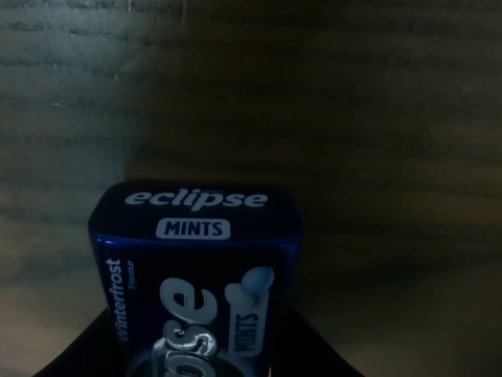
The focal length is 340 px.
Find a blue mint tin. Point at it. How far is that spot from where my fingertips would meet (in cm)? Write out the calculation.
Where the fingertips would meet: pixel (208, 297), depth ≈ 9.9 cm
Blue mint tin: pixel (197, 273), depth ≈ 5.7 cm
Ahead = object depth - fingertip depth = 5.7 - 9.9 = -4.2 cm
Right of the fingertips ≈ -0.2 cm
Down from the fingertips ≈ -1.7 cm
Distance = √(ahead² + right² + down²) = √((-4.2)² + (-0.2)² + (-1.7)²) = 4.5 cm
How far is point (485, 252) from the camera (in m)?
0.082
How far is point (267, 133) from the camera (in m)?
0.071
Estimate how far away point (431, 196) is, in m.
0.076
